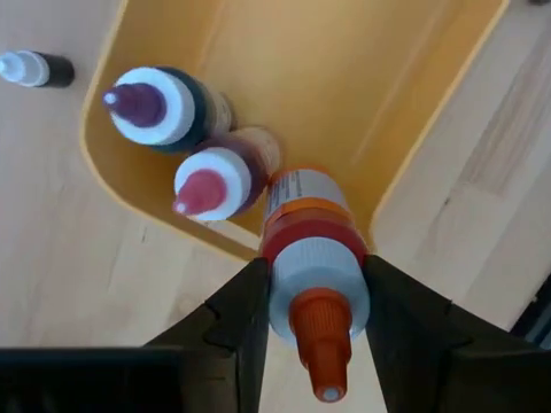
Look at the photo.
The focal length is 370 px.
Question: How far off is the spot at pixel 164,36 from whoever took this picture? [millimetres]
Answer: ~180 mm.

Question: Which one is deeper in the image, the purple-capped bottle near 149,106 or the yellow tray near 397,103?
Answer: The yellow tray.

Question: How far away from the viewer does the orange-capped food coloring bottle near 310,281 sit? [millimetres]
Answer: ~92 mm.

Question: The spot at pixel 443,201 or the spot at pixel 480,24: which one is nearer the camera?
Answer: The spot at pixel 480,24.

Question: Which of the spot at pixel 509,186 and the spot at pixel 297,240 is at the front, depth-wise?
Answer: The spot at pixel 297,240.

